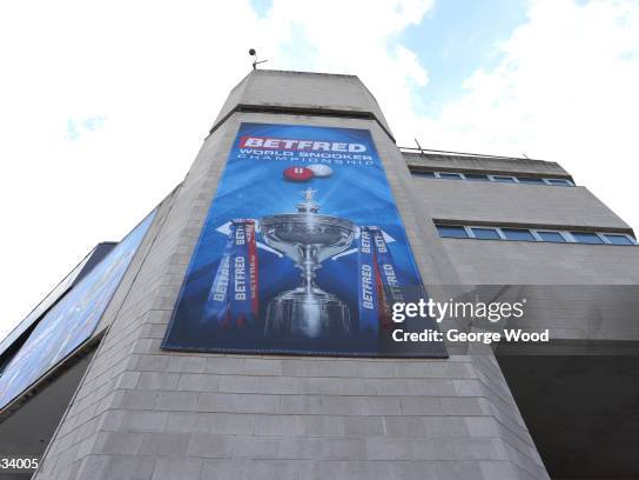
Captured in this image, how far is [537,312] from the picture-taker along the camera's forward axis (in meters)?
12.2

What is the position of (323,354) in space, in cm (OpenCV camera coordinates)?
(7, 218, 785)

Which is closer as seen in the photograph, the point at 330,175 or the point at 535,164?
the point at 330,175

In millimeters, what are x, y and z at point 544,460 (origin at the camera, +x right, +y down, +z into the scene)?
(8015, 7851, 14827)

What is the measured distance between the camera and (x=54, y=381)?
11130mm

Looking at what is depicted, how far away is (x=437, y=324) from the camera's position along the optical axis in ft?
28.8

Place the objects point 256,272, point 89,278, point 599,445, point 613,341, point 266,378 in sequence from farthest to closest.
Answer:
point 89,278, point 599,445, point 613,341, point 256,272, point 266,378

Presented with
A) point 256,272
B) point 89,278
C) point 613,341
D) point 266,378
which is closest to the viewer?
point 266,378

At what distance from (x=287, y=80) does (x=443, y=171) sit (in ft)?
29.7

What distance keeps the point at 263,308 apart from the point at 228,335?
35.9 inches

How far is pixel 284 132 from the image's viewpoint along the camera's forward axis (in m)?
15.0

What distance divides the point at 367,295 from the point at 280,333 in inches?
83.0

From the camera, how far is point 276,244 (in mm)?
10025

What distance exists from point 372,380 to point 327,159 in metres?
7.90

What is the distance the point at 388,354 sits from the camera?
799 centimetres

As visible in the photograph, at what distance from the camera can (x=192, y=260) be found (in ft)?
31.2

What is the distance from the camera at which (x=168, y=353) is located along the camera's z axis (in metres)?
7.56

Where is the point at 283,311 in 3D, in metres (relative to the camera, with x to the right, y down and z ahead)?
(-0.74, 1.46, 8.47)

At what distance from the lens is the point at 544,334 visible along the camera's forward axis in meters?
11.5

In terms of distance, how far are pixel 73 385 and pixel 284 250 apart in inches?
280

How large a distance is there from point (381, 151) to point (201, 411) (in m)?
11.0

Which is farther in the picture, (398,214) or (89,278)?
(89,278)

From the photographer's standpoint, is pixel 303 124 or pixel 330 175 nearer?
pixel 330 175
